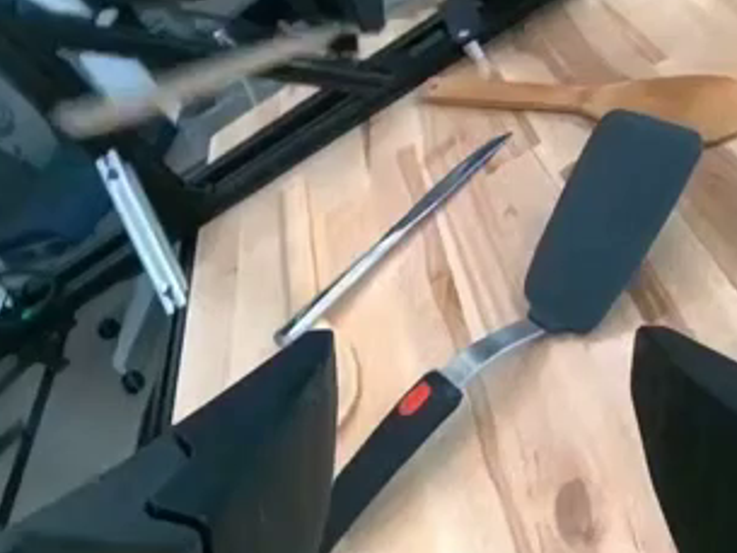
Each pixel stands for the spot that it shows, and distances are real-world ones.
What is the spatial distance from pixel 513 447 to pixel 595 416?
0.043 m

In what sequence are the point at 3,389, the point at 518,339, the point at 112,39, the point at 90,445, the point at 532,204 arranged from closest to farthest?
1. the point at 518,339
2. the point at 532,204
3. the point at 112,39
4. the point at 90,445
5. the point at 3,389

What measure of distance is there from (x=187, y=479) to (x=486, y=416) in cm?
34.6

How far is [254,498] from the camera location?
70 mm

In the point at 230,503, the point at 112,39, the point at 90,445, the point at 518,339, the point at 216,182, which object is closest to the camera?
the point at 230,503

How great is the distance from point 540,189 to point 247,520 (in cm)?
44.9

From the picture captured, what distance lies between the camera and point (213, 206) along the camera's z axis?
75.1cm

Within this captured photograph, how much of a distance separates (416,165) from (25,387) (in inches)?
112.77

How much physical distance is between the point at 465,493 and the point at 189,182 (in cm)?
47.1

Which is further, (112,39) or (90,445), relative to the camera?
(90,445)

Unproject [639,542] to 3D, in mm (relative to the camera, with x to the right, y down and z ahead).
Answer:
(108, 105, 310)

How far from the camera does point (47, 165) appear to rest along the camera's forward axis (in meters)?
2.682

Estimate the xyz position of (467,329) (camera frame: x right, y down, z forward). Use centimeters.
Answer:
(5.8, 3.0, 45.1)

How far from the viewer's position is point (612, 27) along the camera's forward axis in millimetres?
565

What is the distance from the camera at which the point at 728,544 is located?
0.079 m

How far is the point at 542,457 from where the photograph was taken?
1.192 feet

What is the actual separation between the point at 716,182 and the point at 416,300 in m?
0.191

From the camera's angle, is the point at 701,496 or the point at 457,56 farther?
the point at 457,56

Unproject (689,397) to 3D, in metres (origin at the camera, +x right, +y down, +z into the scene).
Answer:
(0.036, 0.013, 0.085)

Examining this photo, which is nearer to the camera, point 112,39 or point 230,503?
point 230,503

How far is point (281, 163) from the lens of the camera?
0.730 m

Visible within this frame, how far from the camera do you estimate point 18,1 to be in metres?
0.620

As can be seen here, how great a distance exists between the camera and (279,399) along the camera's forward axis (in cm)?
8.2
